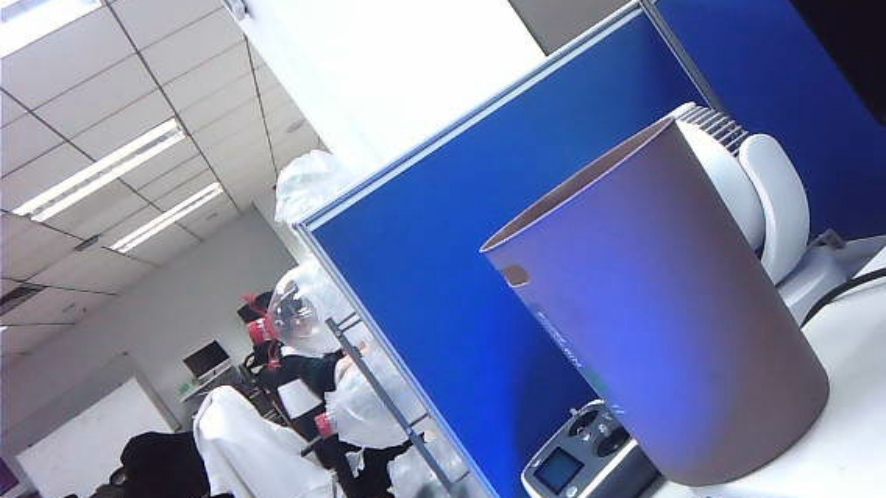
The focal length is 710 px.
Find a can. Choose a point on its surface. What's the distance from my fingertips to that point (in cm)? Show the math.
Where the fingertips would meet: pixel (441, 494), depth ≈ 9.6 cm
Can: pixel (663, 298), depth ≈ 52.2 cm
Ahead = object depth - fingertip depth = 52.2 - 9.6 = 42.6 cm
Right of the fingertips ≈ 12.3 cm
Down from the fingertips ≈ 2.3 cm
Straight-line distance = √(ahead² + right² + down²) = √(42.6² + 12.3² + 2.3²) = 44.4 cm
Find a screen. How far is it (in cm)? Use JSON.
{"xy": [556, 470], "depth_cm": 78.8}
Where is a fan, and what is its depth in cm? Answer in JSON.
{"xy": [749, 197], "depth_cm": 78.8}
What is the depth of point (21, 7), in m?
2.871
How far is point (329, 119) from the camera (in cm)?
215.4
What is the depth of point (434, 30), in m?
2.145
